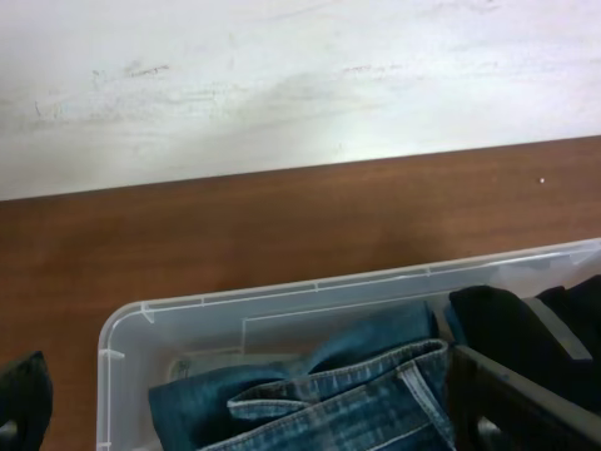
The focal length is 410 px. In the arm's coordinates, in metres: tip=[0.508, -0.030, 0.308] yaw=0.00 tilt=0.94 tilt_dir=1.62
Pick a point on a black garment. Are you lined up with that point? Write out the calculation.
Black garment: at (508, 336)
Where the gripper would land if lowered straight down: (265, 416)
Error right in the image ≈ 0.165 m
Error up in the image ≈ 0.047 m
Image right, in the arm's axes = (cos(yaw), sin(yaw)) = (cos(0.00), sin(0.00)) = (1.000, 0.000)
Image up, in the arm's axes = (-sin(yaw), cos(yaw)) = (0.000, 1.000)
Move = error right × image right + error up × image up = 0.165 × (1.000, 0.000) + 0.047 × (0.000, 1.000) = (0.165, 0.047) m
New position = tip + move = (0.508, -0.030) + (0.165, 0.047) = (0.673, 0.017) m
Length of the move = √(0.165² + 0.047²) = 0.172 m
Lined up (within 0.02 m)? 0.172 ≥ 0.02, so no
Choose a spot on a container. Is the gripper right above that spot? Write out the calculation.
Container: at (278, 318)
Where the gripper would land if lowered straight down: (265, 416)
Error right in the image ≈ 0.010 m
Error up in the image ≈ 0.069 m
Image right, in the arm's axes = (cos(yaw), sin(yaw)) = (cos(0.00), sin(0.00)) = (1.000, 0.000)
Image up, in the arm's axes = (-sin(yaw), cos(yaw)) = (0.000, 1.000)
Move = error right × image right + error up × image up = 0.010 × (1.000, 0.000) + 0.069 × (0.000, 1.000) = (0.010, 0.069) m
New position = tip + move = (0.508, -0.030) + (0.010, 0.069) = (0.518, 0.039) m
Length of the move = √(0.010² + 0.069²) = 0.070 m
Lined up (within 0.02 m)? 0.070 ≥ 0.02, so no
